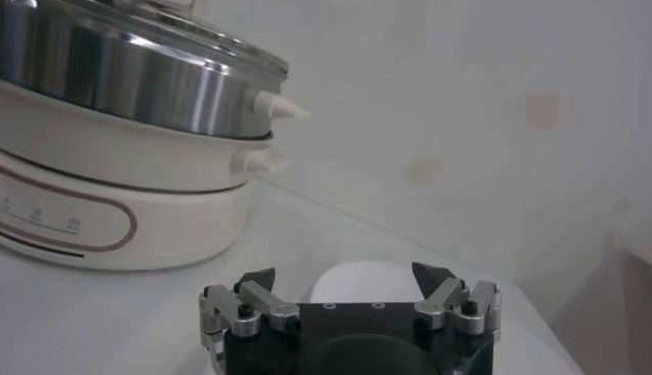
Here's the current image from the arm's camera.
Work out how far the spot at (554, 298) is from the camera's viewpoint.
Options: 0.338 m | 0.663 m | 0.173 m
0.663 m
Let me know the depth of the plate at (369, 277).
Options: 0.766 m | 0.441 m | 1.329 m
0.441 m
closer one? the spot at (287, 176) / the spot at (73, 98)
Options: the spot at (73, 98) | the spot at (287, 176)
the spot at (73, 98)
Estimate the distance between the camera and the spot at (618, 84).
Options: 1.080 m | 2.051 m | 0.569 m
0.569 m
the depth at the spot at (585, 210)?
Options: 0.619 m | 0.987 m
0.619 m
